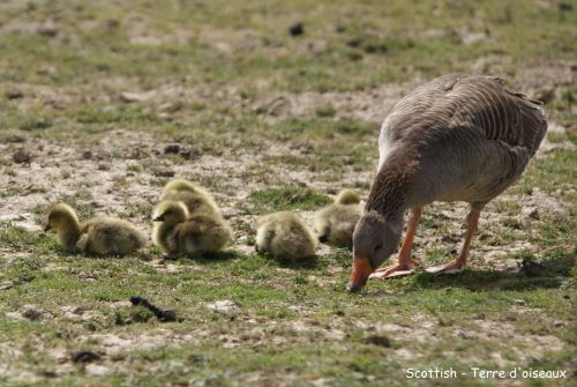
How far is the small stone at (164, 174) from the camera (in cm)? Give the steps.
Opposite edges: (153, 173), (175, 173)
Actual size: about 27.6 cm
Apparent size = 175 - 153 = 22 px
Focal length: about 1050 px
Depth = focal length * actual size / apparent size = 1050 * 27.6 / 22 = 1317.3 cm
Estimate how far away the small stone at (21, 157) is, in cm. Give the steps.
Opposite edges: (11, 158), (32, 158)
Actual size: about 26.6 cm
Apparent size = 32 - 11 = 21 px
Depth = focal length * actual size / apparent size = 1050 * 26.6 / 21 = 1330.0 cm
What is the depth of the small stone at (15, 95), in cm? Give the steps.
Opposite edges: (6, 96), (23, 93)
Actual size: about 28.8 cm
Apparent size = sqrt((23 - 6)^2 + (96 - 93)^2) = 17 px
Depth = focal length * actual size / apparent size = 1050 * 28.8 / 17 = 1778.8 cm
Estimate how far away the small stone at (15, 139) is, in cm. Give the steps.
Opposite edges: (4, 138), (25, 138)
Actual size: about 30.5 cm
Apparent size = 25 - 4 = 21 px
Depth = focal length * actual size / apparent size = 1050 * 30.5 / 21 = 1525.0 cm
